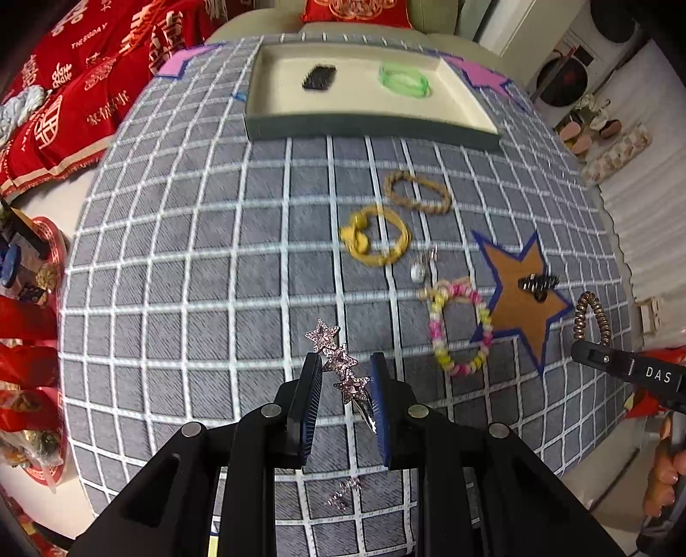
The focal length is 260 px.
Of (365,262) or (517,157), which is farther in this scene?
(517,157)

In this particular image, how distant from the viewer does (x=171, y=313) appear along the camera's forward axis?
6.78 inches

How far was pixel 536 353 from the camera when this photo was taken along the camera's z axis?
20.7cm

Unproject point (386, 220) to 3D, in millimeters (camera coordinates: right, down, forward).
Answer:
(34, -62, 217)

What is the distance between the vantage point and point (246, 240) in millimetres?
195

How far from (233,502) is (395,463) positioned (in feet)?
0.14

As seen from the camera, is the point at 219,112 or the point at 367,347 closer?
the point at 367,347

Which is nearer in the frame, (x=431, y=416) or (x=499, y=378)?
(x=431, y=416)

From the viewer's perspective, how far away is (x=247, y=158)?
0.708 feet

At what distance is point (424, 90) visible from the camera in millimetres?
273

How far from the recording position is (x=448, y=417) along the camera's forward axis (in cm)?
18.1

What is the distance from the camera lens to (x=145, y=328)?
0.17 m

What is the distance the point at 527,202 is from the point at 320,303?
27.9cm

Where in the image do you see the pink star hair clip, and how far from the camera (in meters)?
(341,368), 0.136 meters

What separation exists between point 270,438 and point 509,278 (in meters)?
0.24

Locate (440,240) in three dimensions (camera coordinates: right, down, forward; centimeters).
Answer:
(8.3, -4.6, 22.0)

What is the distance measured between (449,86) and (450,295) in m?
0.35

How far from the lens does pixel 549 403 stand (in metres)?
0.20
